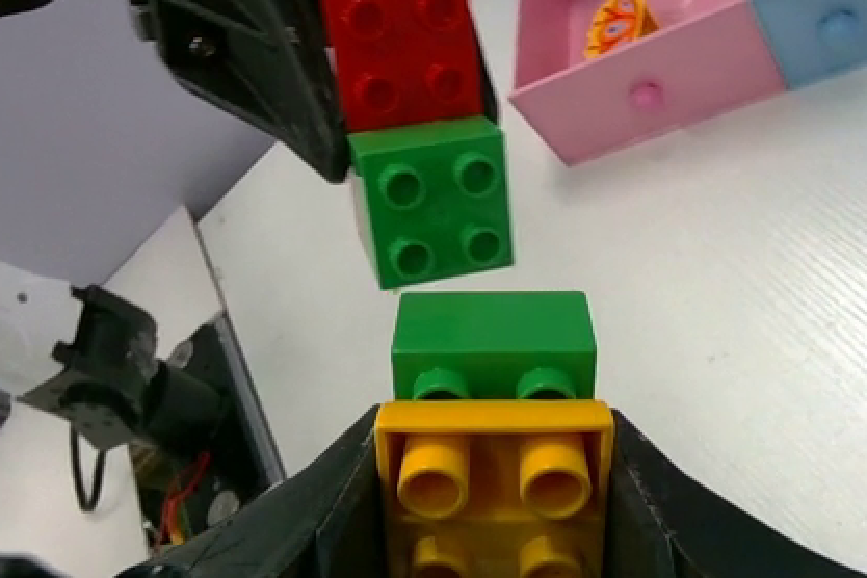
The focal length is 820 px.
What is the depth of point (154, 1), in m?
0.214
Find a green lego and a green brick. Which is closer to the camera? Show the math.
Green lego: at (433, 177), depth ~ 17.2 cm
Green brick: at (470, 344), depth ~ 12.6 cm
Comparison: 12.6 < 17.2
Closer: green brick
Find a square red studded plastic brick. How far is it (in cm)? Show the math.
Location: (398, 25)
Endpoints: (334, 58), (474, 38)
Apparent size = sqrt((474 - 334)**2 + (58 - 38)**2) = 141 px
Actual size ~ 3.1 cm
Depth = focal length * actual size / apparent size = 820 * 3.1 / 141 = 18.0 cm
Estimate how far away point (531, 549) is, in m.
0.118
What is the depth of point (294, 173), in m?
0.746
